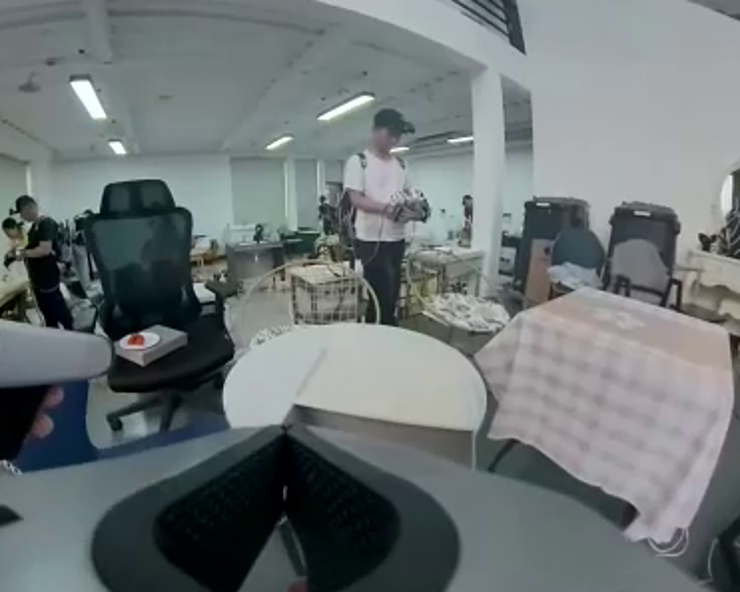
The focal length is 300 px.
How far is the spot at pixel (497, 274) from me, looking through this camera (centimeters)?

approximately 339.3 centimeters

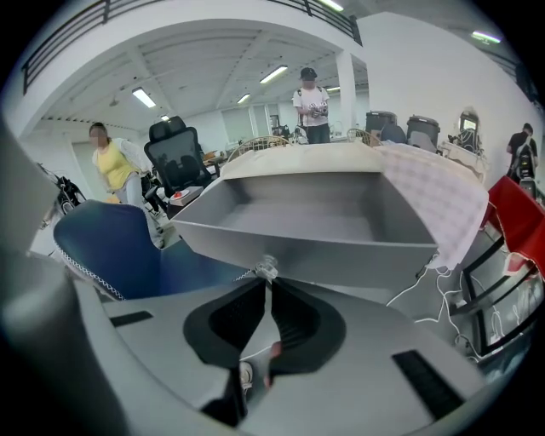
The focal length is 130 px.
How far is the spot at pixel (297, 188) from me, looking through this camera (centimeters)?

approximately 18.5 centimeters

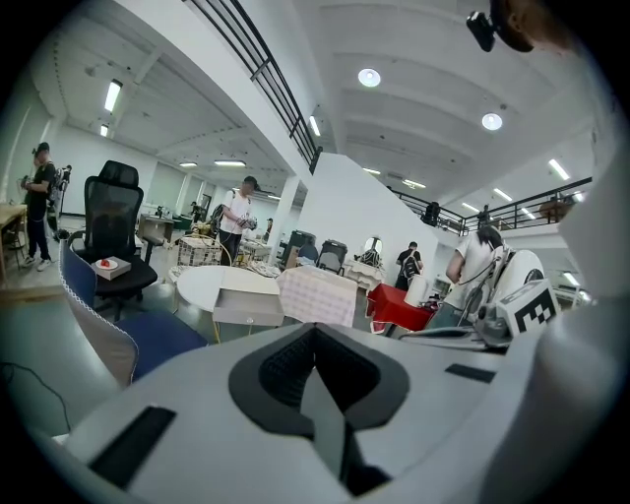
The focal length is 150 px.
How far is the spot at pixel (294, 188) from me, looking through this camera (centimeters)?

approximately 357.4 centimeters

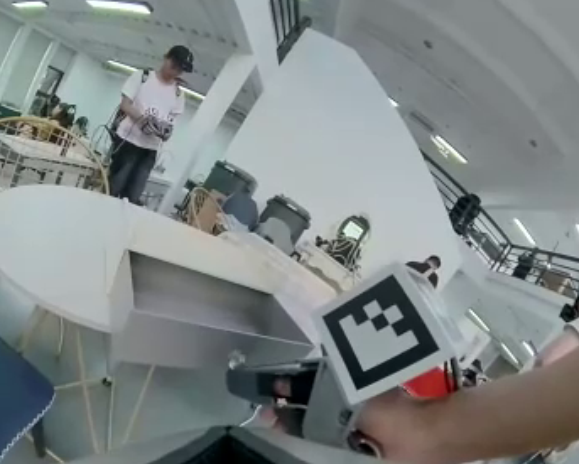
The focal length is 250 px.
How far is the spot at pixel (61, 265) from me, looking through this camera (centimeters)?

approximately 23.0 centimeters

